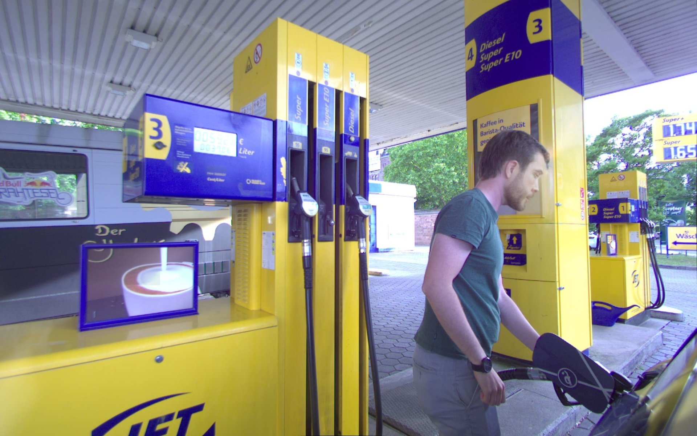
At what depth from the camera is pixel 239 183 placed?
51.8 inches

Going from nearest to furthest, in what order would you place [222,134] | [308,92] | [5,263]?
[222,134] < [308,92] < [5,263]

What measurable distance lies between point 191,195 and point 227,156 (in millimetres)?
214

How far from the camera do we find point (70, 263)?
14.0 feet

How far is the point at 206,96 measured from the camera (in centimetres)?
125

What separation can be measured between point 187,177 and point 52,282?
415cm

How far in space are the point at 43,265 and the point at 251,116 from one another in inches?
166

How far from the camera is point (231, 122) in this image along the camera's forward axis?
1.52 meters

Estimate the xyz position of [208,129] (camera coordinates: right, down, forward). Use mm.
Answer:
(-473, -284, 1260)

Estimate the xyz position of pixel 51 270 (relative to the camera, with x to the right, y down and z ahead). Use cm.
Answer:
(-334, 63, 412)

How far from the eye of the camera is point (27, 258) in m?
4.02

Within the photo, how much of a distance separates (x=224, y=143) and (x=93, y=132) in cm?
431

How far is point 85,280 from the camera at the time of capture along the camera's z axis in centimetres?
431

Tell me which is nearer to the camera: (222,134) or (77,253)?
(222,134)

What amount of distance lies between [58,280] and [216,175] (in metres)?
3.97

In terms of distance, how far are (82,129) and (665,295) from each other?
38.7 ft

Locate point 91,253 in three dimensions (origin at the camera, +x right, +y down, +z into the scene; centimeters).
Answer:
(-306, 45, 437)

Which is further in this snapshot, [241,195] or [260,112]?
[241,195]

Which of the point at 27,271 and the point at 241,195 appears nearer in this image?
the point at 241,195

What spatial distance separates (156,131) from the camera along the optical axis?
1.33 m

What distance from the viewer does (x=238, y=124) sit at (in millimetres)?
1386

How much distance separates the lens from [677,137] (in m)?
16.3

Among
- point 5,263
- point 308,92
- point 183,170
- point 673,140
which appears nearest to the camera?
point 183,170
